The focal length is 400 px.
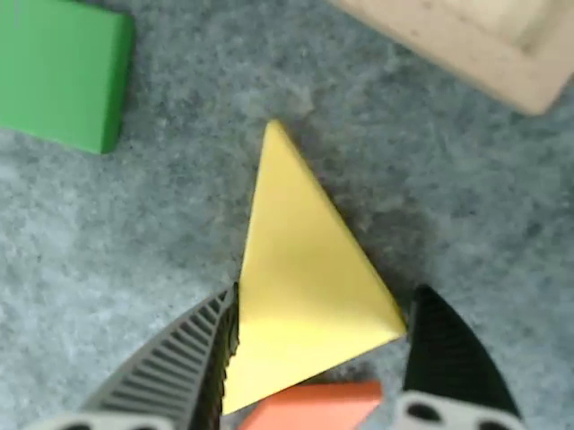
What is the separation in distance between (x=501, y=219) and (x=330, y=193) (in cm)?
4.7

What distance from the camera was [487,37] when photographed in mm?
92

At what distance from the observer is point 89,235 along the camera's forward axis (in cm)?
13.1

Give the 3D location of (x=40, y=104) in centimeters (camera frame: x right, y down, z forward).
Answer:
(-6.5, -3.0, 10.8)

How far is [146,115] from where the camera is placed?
11.4cm

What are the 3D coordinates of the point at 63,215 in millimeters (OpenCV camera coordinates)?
(-71, 0, 130)

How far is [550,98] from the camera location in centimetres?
9.3

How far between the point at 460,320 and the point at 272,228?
0.166 feet

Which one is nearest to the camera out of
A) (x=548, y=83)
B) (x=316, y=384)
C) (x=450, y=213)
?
(x=548, y=83)

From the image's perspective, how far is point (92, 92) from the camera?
0.343ft

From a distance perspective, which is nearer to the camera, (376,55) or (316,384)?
(376,55)

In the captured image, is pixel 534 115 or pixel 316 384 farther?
pixel 316 384

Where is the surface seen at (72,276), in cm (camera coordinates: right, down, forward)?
(-7.3, 2.0, 13.8)

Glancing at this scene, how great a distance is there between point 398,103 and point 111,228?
0.09 meters

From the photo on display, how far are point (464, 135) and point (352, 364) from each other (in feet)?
0.26

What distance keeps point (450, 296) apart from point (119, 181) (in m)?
0.10

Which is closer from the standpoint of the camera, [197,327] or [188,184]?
[197,327]

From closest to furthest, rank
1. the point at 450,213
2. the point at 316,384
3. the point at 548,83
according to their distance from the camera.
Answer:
the point at 548,83 → the point at 450,213 → the point at 316,384

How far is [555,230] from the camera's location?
11.1 cm

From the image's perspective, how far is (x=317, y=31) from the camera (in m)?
0.10

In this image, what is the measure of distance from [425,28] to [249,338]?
0.302 ft

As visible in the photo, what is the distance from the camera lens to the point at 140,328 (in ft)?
0.47

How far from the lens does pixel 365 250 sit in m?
0.12
